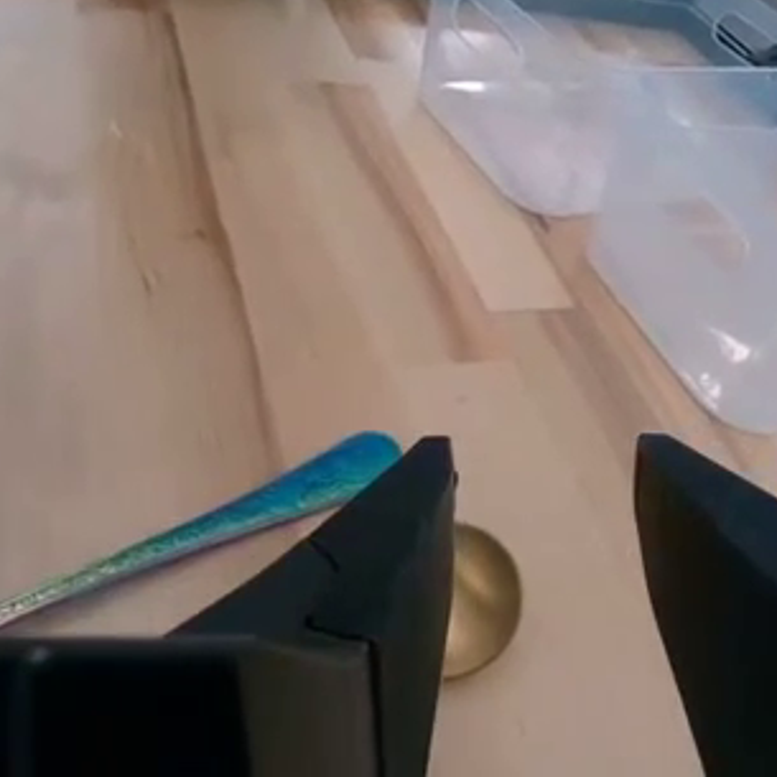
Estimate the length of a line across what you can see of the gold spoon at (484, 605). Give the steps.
Physical size ≈ 3.3 cm
Edge pixels: (479, 668), (490, 536)
Size in pixels = √((490 − 479)² + (668 − 536)²) = 132 px
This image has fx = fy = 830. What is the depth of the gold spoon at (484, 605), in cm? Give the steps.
Depth = focal length × physical size / size in pixels = 830 × 3.3 / 132 = 20.8 cm
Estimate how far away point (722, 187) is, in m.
0.312
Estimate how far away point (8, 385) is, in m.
0.242
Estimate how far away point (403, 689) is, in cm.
6.7
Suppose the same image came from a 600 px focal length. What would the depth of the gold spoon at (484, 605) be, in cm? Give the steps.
Depth = focal length × physical size / size in pixels = 600 × 3.3 / 132 = 15.0 cm
